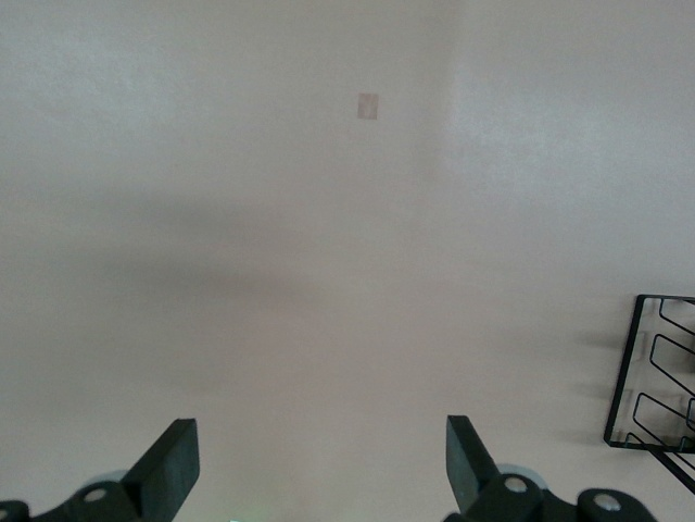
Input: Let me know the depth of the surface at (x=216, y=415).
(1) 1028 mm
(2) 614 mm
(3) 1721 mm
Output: 2
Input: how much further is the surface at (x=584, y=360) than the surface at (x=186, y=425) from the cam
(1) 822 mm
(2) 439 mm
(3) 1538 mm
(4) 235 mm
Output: 2
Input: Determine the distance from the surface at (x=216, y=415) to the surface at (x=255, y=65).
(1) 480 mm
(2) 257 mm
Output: 1
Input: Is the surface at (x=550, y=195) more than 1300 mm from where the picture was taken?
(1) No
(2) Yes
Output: 1
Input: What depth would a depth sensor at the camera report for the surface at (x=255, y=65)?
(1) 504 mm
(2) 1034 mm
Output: 1
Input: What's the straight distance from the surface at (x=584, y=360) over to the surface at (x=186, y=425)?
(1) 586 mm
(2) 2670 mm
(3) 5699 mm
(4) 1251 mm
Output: 1
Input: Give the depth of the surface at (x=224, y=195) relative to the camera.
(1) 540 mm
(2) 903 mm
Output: 1
